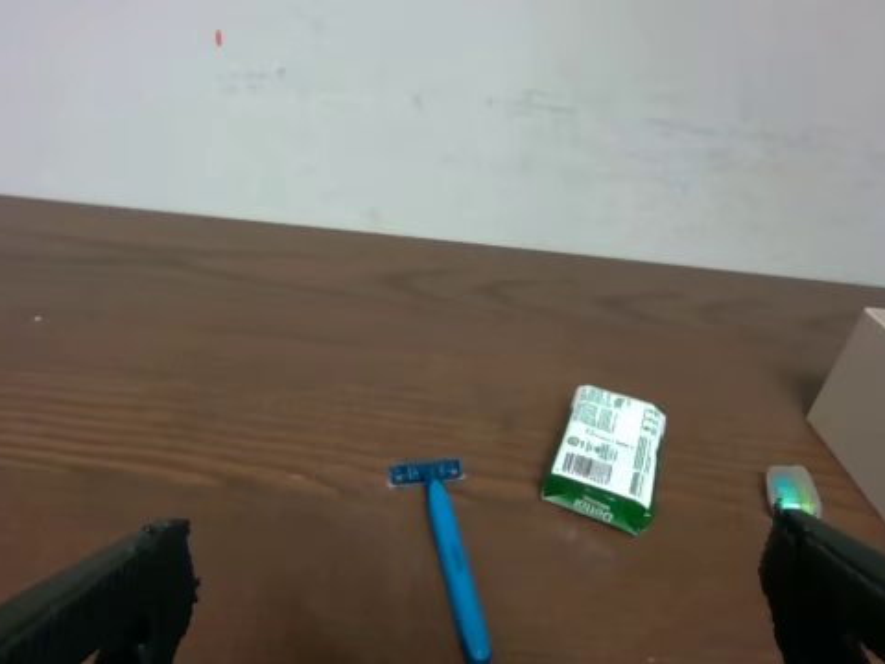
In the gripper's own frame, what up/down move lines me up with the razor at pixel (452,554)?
It's 141 mm down.

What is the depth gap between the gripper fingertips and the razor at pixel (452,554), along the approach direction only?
Close to 132 mm.

